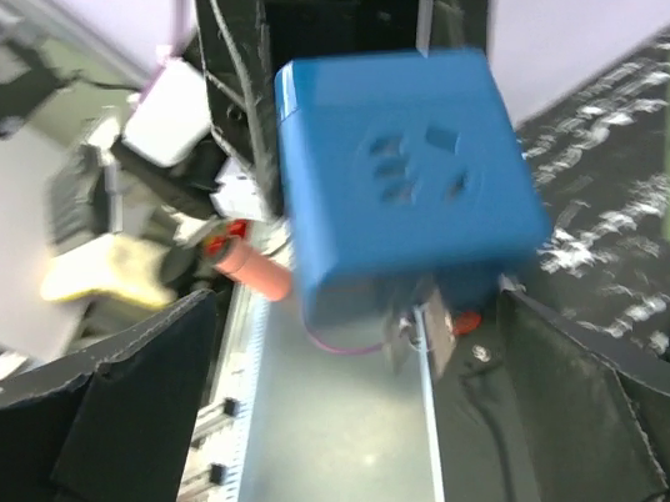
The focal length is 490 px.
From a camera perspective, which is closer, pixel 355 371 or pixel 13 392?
pixel 13 392

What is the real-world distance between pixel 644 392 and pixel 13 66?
0.84 m

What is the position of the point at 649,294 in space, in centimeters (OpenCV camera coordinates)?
(28.0, 3.9, 41.9)

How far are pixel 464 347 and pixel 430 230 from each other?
1.501 feet

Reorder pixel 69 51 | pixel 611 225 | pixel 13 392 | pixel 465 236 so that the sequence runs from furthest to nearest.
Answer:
pixel 69 51, pixel 611 225, pixel 465 236, pixel 13 392

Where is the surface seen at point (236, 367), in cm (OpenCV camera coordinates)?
(-17.6, 21.1, 90.0)

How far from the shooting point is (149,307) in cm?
224.0

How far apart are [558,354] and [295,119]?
0.259 ft

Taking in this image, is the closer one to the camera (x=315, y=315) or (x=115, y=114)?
(x=315, y=315)

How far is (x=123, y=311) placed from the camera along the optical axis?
2241mm

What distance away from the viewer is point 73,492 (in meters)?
0.08

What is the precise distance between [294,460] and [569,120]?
566 millimetres

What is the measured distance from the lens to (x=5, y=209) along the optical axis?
2200mm

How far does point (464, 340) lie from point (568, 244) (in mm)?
153

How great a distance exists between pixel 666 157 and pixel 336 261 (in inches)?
20.02

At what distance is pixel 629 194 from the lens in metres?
0.48

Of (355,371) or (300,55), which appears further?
(355,371)

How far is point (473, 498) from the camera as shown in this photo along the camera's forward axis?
17.39 inches

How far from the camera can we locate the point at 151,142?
0.46 meters

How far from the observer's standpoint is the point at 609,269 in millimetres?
460

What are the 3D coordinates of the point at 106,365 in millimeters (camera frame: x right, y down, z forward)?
(-42, 21, 92)

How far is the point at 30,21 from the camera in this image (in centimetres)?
67.8

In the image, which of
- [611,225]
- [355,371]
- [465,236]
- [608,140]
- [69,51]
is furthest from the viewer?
[69,51]
